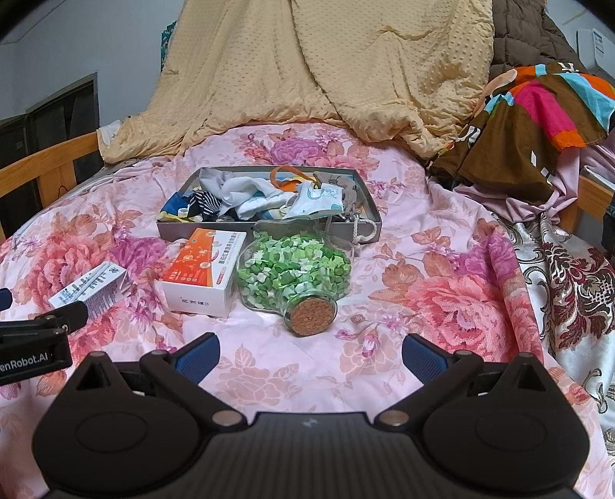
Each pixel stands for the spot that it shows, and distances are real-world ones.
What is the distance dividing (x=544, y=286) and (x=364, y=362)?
25.3 centimetres

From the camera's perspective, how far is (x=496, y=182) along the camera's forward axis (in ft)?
1.370

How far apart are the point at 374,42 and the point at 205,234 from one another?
907 millimetres

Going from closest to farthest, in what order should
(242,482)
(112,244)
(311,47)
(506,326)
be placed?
(242,482) → (506,326) → (112,244) → (311,47)

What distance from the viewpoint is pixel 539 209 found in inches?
14.34

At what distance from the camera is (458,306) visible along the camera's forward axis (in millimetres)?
303

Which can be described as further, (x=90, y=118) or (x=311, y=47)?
(x=90, y=118)

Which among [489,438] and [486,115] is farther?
[486,115]

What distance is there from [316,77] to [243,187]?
55.1cm

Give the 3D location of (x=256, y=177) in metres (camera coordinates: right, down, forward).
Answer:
(-0.124, -0.206, 0.627)

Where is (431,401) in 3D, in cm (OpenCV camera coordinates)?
(3.0, 3.3, 6.0)

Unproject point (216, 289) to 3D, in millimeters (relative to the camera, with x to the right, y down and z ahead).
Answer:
(-104, 25, 304)

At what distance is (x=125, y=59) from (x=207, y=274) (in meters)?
1.548

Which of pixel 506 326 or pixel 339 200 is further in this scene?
pixel 339 200

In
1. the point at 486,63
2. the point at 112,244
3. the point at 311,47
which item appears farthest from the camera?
the point at 311,47

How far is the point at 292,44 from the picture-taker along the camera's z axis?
2.483ft

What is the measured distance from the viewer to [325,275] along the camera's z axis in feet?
1.084

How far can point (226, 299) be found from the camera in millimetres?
318

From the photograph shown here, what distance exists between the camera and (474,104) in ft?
1.799

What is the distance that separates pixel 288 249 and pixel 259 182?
6.01 inches

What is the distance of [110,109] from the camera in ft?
3.667

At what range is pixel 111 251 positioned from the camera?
36.0 cm

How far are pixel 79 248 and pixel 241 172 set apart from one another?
40.1cm
